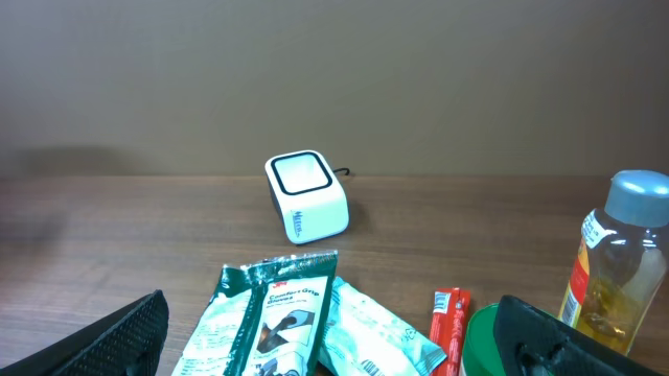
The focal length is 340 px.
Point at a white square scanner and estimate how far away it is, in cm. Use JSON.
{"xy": [305, 187], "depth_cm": 45.5}
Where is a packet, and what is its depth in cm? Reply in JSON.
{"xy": [256, 335], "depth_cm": 28.8}
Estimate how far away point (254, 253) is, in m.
0.442
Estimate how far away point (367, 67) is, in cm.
55.4
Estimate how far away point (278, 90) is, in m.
0.600
